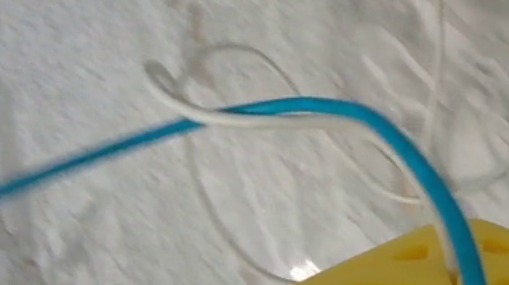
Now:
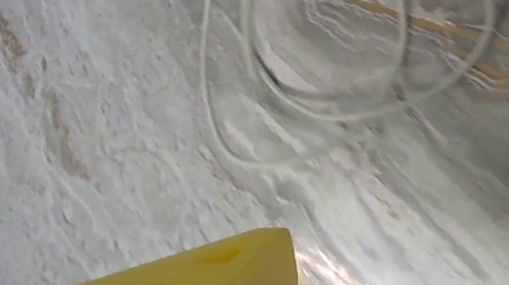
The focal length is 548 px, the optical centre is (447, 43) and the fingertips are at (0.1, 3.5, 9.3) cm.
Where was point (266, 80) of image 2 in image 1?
[409, 17]
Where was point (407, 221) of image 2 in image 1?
out of view
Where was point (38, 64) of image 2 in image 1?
out of view
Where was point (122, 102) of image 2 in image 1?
[262, 23]
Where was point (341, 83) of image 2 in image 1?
[485, 28]
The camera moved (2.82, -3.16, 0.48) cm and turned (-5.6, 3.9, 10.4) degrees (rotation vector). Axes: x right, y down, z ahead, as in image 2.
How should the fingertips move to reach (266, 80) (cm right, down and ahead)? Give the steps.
Match in image 1: (409, 17)
Lens distortion: small
Without the rotation = (409, 17) rotated by (5.6, -3.9, -10.4) degrees = (362, -26)
Parallax in y = -26 − 80 = -106 px
Pixels from centre = -26 − 43 = -69 px
Depth = (focal length × move down − pixels from centre × move ahead) / parallax = (548 × (-3.16) − (-69) × 0.48) / (-106) = (-1731.68 − (-33.12)) / (-106) = -1698.56 / (-106) = 16.0 cm
Right of the camera = (x − centre x) × depth / focal length = (266 − 447) × 16.0 / 548 = -5.3 cm
Down from the camera = (y − centre y) × depth / focal length = (80 − 43) × 16.0 / 548 = 1.1 cm
From the fingertips = (right, down, depth) − fingertips = (-5.3, 1.1, 16.0) − (0.1, 3.5, 9.3) = (-5.4, -2.4, 6.7) cm
Would closing now pinch that exact spot? no
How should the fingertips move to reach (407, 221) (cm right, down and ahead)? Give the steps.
Match in image 1: out of view, so can't triangulate
Depth by eye ≈ 14.4 cm
Right of the camera = (x − centre x) × depth / focal length = (407 − 447) × 14.4 / 548 = -1.1 cm
Down from the camera = (y − centre y) × depth / focal length = (221 − 43) × 14.4 / 548 = 4.7 cm
From the fingertips = (right, down, depth) − fingertips = (-1.1, 4.7, 14.4) − (0.1, 3.5, 9.3) = (-1.2, 1.2, 5.1) cm
Would closing now pinch that exact spot? no
